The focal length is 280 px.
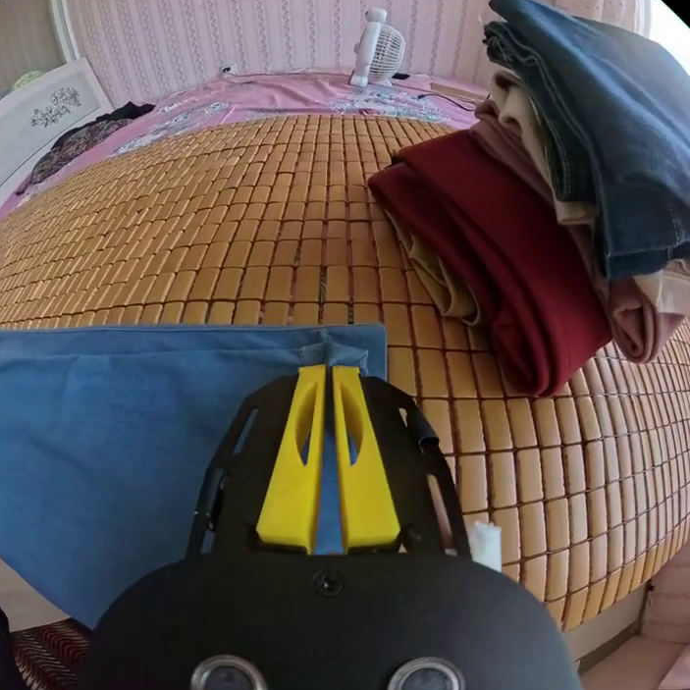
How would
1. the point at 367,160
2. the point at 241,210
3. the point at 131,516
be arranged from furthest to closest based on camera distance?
the point at 367,160 > the point at 241,210 > the point at 131,516

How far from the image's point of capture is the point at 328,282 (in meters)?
0.283

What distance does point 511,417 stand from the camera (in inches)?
8.66

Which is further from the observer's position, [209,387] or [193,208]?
[193,208]

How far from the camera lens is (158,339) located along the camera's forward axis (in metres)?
0.238

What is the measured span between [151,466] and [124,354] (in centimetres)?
12.2

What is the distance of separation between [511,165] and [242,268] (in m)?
0.301

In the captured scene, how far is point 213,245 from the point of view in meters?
0.315

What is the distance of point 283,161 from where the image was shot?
0.441 m

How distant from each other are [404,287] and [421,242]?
58 millimetres

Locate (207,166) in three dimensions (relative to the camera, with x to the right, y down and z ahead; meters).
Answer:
(-0.268, -0.364, 0.450)

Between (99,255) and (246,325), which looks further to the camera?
(99,255)

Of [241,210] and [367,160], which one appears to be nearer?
[241,210]

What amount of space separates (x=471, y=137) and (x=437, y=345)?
0.231 meters

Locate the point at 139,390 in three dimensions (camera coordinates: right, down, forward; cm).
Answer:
(-19.2, 3.9, 21.2)

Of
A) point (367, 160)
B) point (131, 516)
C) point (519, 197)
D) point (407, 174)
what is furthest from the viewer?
point (367, 160)

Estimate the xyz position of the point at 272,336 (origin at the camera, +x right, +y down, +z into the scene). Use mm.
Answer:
(-64, -8, 238)

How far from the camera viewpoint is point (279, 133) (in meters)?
0.527

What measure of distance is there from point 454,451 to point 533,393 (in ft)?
0.291

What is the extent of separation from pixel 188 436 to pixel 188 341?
0.092 metres

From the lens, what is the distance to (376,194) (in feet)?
0.993

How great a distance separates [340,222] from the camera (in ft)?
1.122

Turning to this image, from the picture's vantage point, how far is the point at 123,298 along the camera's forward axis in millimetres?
275
